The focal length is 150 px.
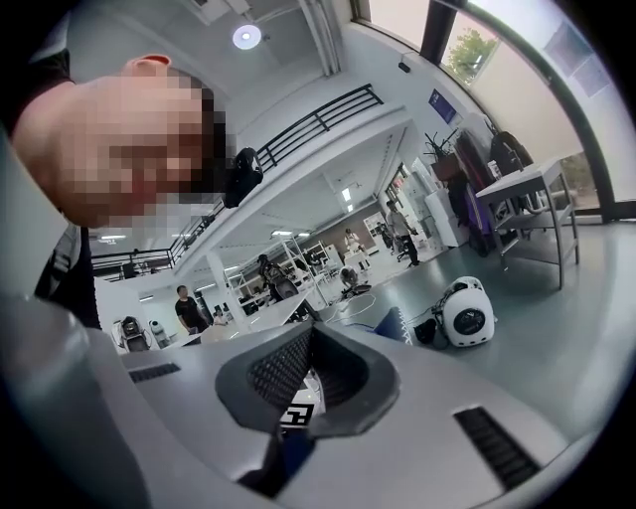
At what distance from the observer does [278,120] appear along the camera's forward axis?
9.432 ft

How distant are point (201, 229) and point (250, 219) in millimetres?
2145

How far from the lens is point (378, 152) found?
322.1 cm

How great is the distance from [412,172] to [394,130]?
859 mm

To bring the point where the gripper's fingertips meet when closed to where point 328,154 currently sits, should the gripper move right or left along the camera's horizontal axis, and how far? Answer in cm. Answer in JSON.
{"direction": "right", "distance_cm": 23.6}

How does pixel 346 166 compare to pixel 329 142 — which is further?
pixel 346 166

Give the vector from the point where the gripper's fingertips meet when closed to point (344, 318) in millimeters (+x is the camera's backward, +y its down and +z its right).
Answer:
(-1807, 857, 400)

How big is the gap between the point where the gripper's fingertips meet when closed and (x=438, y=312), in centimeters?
102.4

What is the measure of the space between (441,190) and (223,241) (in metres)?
4.569

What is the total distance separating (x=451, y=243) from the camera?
6.724 feet

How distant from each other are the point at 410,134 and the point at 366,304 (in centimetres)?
324.0

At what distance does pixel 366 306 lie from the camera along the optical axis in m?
1.965

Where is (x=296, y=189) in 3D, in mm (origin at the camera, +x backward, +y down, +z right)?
(-2899, -1261, -378)

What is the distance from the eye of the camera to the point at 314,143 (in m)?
2.292

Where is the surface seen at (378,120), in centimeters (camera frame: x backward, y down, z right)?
(-201.2, -228.4, 109.7)

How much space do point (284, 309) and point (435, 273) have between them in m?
2.039

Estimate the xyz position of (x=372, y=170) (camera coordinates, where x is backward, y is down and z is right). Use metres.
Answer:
(-4.168, -2.519, 1.766)

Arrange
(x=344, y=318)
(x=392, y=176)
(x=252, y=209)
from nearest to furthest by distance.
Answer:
1. (x=344, y=318)
2. (x=252, y=209)
3. (x=392, y=176)

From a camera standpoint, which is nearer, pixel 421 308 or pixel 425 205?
pixel 421 308

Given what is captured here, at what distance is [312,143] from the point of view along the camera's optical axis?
229.9 centimetres

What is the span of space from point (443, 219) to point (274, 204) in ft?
10.457

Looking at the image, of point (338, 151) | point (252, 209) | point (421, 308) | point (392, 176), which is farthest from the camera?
point (392, 176)

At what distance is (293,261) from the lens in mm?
2872

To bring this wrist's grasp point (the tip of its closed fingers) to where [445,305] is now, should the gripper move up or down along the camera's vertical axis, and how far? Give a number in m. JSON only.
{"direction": "down", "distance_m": 0.240}

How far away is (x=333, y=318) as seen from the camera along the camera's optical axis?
2066 millimetres

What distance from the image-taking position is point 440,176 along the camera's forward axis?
1426 mm
